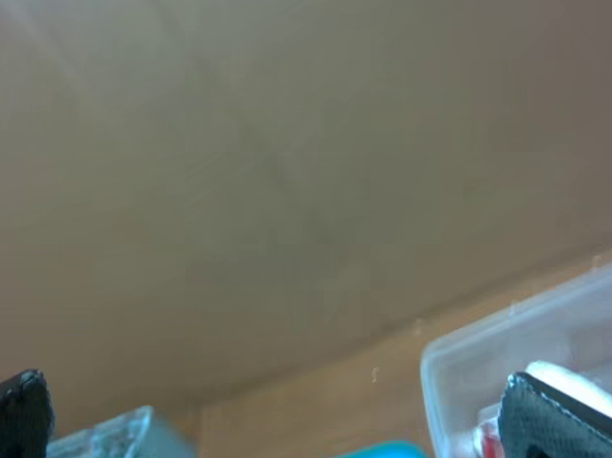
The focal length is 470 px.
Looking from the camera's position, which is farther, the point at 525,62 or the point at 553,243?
the point at 553,243

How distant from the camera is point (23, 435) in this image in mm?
82

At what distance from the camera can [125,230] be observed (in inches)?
25.51

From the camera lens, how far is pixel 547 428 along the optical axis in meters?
0.082

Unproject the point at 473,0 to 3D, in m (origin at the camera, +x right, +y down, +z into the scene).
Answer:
(0.168, -0.230, 0.480)

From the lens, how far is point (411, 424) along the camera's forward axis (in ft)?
1.793

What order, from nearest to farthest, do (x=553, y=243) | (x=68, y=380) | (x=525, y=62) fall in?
1. (x=525, y=62)
2. (x=553, y=243)
3. (x=68, y=380)

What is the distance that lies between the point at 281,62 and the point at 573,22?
299mm

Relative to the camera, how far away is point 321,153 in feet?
1.874

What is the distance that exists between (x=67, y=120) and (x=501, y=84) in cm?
51.5

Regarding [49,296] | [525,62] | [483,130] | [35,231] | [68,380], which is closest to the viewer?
[525,62]

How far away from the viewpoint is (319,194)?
599 mm

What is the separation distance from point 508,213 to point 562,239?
0.076 m

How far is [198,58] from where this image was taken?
20.57 inches

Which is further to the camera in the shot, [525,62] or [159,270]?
[159,270]

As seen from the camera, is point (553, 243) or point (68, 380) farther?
point (68, 380)

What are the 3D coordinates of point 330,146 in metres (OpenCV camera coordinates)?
(0.028, -0.099, 0.566)

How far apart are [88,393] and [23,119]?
520 millimetres

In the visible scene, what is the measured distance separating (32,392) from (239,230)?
0.550m

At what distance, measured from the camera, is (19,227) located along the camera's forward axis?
2.171ft

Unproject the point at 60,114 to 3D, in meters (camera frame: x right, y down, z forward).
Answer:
(-0.311, -0.144, 0.568)

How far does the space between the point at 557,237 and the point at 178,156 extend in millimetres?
483

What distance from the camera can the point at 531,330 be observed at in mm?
453
